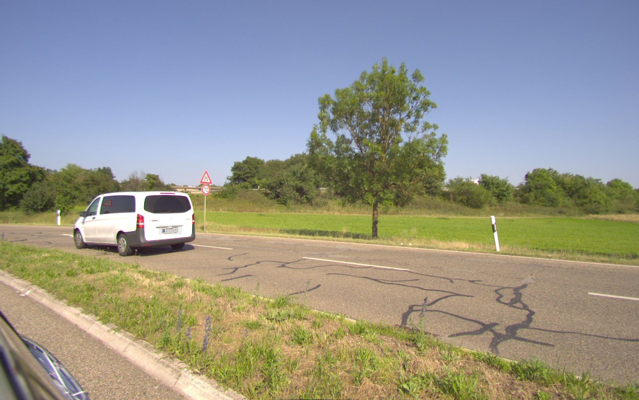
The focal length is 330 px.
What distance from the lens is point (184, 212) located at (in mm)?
9078

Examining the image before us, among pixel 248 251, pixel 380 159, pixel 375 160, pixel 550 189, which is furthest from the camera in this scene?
pixel 550 189

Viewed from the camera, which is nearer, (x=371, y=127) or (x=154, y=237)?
(x=154, y=237)

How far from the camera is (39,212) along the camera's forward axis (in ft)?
113

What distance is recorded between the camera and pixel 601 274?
21.3 ft

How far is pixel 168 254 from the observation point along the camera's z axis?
9770 mm

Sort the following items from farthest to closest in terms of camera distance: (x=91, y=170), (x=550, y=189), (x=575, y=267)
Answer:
(x=91, y=170) > (x=550, y=189) > (x=575, y=267)

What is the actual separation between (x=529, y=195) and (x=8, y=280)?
7895 centimetres

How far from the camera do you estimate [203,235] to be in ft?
31.6

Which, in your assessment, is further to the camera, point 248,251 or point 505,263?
point 248,251

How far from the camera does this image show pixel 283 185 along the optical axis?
61103mm

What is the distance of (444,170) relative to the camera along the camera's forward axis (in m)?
12.2

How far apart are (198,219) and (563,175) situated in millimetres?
89909

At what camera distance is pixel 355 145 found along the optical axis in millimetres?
14374

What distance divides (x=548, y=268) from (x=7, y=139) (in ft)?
163

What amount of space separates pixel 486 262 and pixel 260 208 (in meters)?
51.6

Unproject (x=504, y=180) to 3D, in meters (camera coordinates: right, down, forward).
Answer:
(38.39, -3.55, 67.17)

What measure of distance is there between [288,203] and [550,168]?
58451 millimetres

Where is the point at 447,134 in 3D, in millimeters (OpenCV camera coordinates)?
(5175, -2422, 12893)

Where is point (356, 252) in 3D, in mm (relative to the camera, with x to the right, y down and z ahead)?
(1232, 1531, 9828)

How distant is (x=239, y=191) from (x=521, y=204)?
55507 millimetres

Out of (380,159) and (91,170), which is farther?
(91,170)

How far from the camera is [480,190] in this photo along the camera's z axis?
2332 inches
